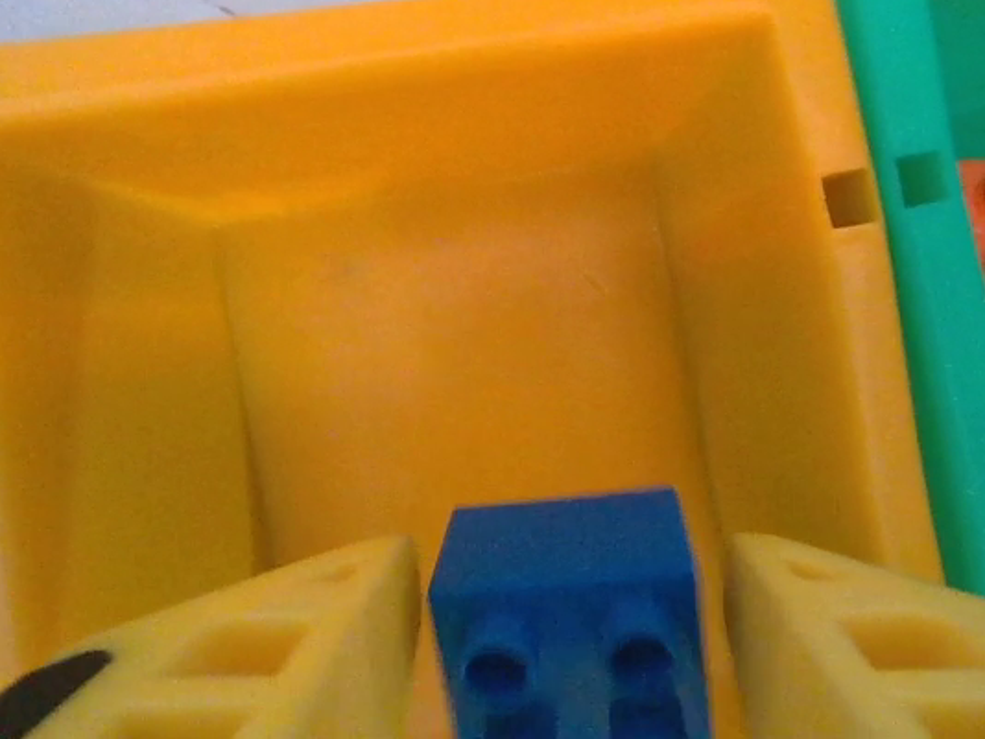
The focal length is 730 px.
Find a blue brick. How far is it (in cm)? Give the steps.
Location: (567, 592)
Endpoints: (436, 636), (700, 610)
Apparent size = sqrt((700 - 436)^2 + (636 - 610)^2) = 265 px
Real size ≈ 3.2 cm
Depth = focal length * real size / apparent size = 730 * 3.2 / 265 = 8.8 cm
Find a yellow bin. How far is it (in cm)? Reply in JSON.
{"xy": [447, 21], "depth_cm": 9.0}
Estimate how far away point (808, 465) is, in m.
0.110
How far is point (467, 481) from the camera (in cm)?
16.2
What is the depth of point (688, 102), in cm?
12.5
